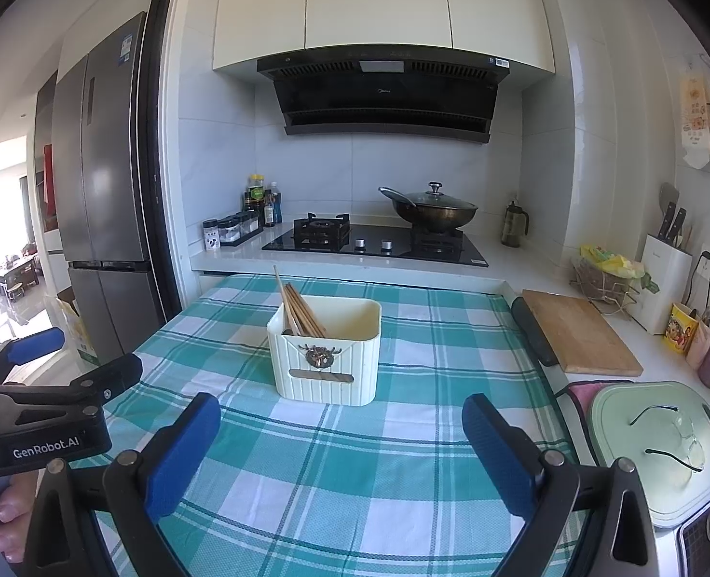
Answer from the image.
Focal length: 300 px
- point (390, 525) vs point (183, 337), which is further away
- point (183, 337)
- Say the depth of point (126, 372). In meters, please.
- about 0.119 m
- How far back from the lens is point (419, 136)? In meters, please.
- about 1.169 m
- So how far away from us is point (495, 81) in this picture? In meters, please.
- about 0.805 m
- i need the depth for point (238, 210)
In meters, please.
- about 1.225 m
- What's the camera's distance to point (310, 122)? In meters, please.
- about 1.124 m
